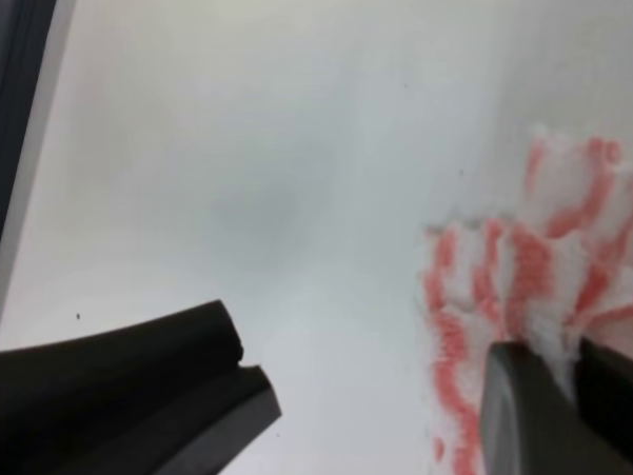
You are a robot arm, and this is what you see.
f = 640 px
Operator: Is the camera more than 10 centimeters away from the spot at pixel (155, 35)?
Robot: Yes.
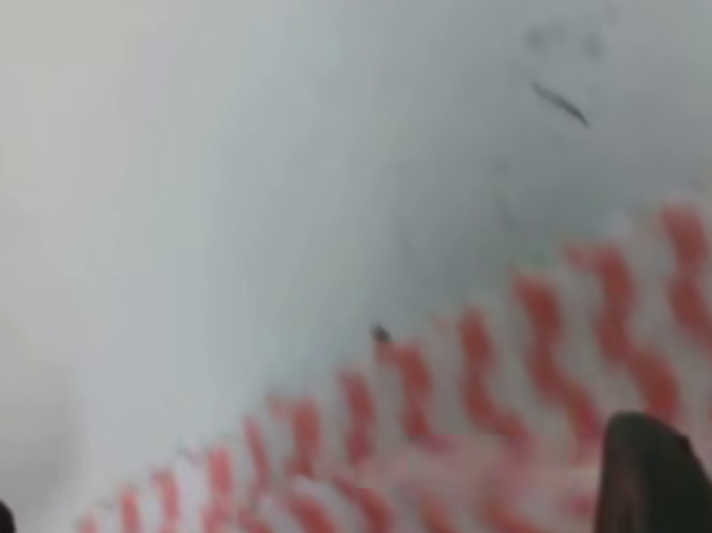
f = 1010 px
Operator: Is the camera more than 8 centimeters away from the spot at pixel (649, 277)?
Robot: Yes.
